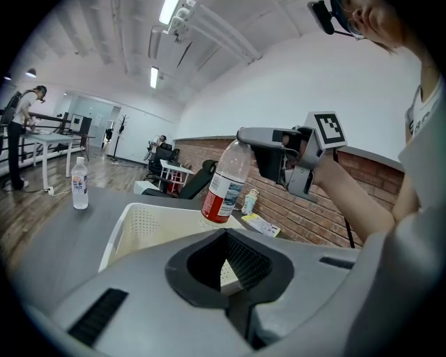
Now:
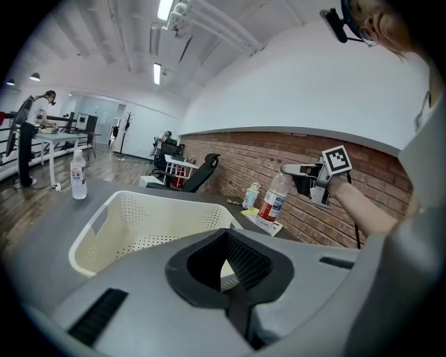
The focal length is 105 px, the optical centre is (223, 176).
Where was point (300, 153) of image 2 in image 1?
hidden
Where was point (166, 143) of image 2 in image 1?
[161, 147]
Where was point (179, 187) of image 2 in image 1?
[174, 192]
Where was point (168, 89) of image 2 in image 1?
[164, 93]
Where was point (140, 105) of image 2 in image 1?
[135, 108]
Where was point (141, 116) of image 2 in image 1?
[136, 120]
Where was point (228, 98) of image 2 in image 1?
[226, 106]
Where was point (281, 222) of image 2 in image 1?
[279, 226]
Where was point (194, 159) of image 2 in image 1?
[189, 164]
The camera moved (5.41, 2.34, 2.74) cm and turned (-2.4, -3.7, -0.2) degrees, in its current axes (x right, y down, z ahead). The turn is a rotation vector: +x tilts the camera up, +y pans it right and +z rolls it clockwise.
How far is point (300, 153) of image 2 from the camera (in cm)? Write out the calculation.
In image 1: hidden, so can't triangulate
Estimated depth ≈ 64.9 cm
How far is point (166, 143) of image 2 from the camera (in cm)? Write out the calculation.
In image 1: (161, 147)
Lens distortion: too large to triangulate
Estimated depth ≈ 280.7 cm
